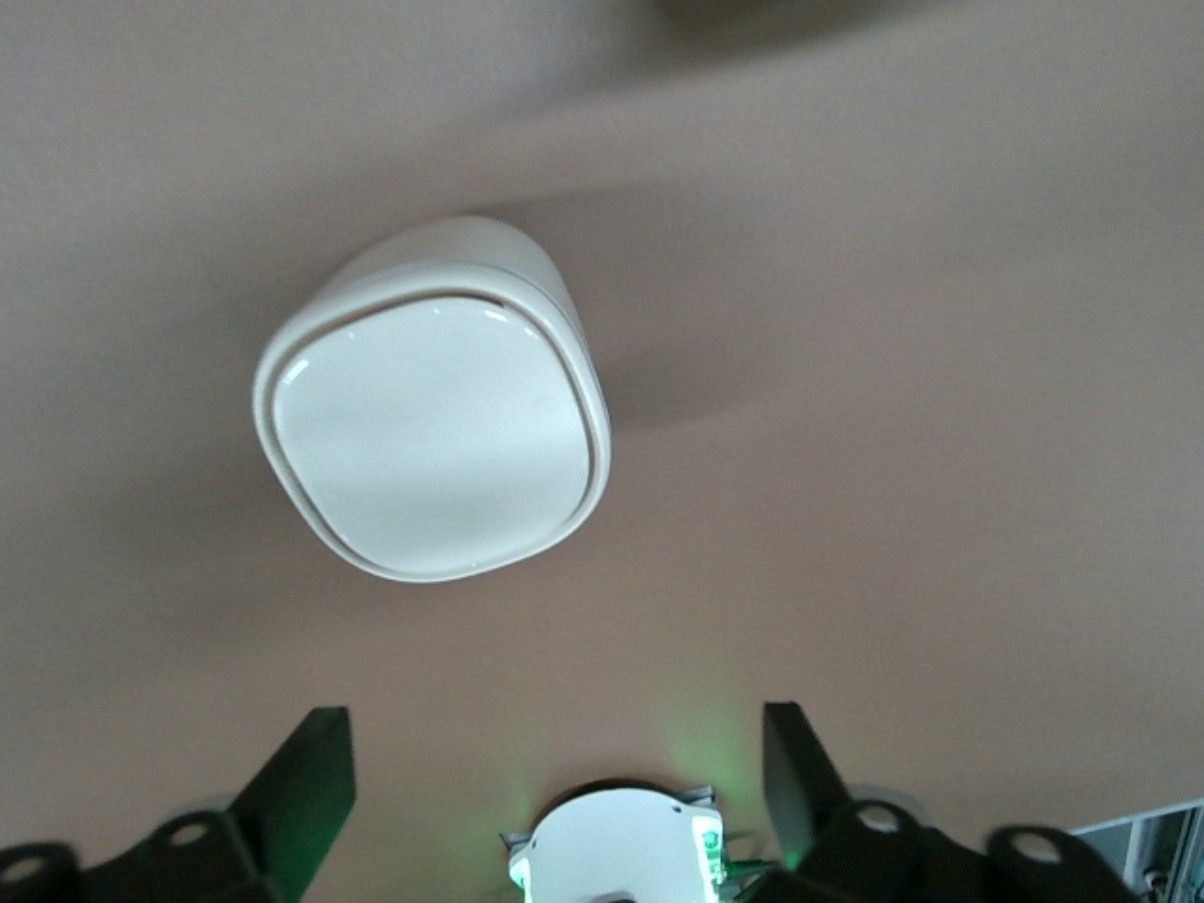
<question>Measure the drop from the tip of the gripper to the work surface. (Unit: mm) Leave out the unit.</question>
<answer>286</answer>
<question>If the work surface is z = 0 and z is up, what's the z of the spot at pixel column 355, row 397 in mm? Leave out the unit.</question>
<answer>139</answer>
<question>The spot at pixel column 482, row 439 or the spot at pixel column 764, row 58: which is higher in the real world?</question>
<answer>spot at pixel column 482, row 439</answer>
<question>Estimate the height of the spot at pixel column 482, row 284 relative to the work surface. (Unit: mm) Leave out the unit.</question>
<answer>133</answer>
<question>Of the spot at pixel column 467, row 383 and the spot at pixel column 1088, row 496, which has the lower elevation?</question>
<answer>spot at pixel column 1088, row 496</answer>
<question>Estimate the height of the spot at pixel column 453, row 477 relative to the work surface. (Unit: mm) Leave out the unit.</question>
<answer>140</answer>
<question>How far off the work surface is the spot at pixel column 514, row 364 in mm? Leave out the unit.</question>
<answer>137</answer>
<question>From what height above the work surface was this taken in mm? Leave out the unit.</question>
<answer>396</answer>
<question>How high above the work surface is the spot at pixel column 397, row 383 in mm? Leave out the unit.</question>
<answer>139</answer>
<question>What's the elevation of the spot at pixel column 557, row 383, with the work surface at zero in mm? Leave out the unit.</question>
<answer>136</answer>
